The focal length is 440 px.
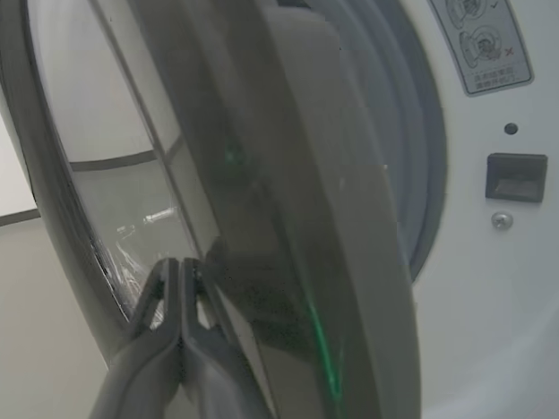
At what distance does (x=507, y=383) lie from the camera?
27.0cm

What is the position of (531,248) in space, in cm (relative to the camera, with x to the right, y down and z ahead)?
(11.7, 1.9, 24.3)

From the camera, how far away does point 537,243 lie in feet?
0.789

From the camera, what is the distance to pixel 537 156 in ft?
0.740

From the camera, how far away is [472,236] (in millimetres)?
256

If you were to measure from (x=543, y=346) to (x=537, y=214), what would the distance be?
0.231 ft

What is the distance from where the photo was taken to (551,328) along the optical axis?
0.815 ft

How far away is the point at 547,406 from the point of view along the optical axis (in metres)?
0.255

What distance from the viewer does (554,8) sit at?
19.9cm

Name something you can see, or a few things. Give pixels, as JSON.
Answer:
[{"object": "grey gasket", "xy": [419, 146]}]

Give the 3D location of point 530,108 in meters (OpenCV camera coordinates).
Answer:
(0.104, -0.042, 0.218)

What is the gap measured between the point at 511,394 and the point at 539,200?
0.111 meters

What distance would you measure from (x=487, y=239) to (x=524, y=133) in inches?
2.21

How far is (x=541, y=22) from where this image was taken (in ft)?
0.666
